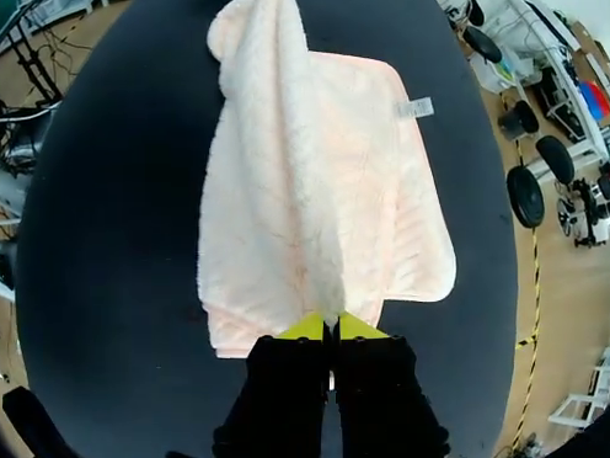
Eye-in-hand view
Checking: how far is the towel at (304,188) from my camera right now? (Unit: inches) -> approx. 5 inches
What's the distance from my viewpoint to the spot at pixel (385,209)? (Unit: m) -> approx. 0.26 metres
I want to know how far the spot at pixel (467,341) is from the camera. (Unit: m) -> approx. 0.25 metres
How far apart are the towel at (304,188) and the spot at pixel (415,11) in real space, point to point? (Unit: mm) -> approx. 577 millimetres
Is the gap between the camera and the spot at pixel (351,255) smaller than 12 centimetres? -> no
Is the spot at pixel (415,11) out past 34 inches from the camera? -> no
